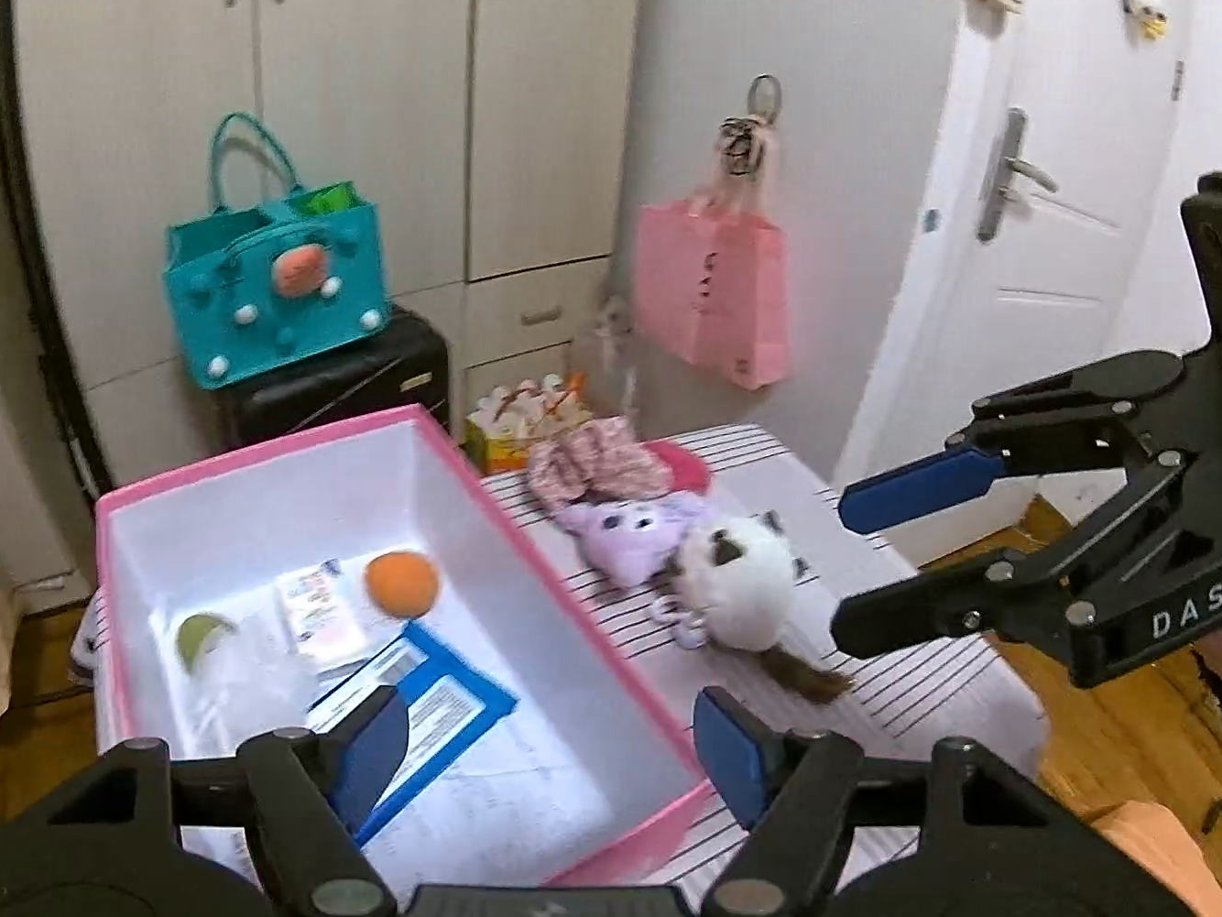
Q: If the white plush cat and the orange ball swapped places, would the white plush cat end up farther left in the picture?
A: Yes.
Q: If the arm was aimed at the orange ball but stopped at the purple plush, on which side of its target did it miss, right or left?
A: Right.
Q: Suppose the robot's fingers can barely span the teal tote bag at column 276, row 287. Would they span the orange ball?
A: Yes.
Q: Which would take more wrapping paper to cover completely, the orange ball or the teal tote bag at column 276, row 287?
A: The teal tote bag.
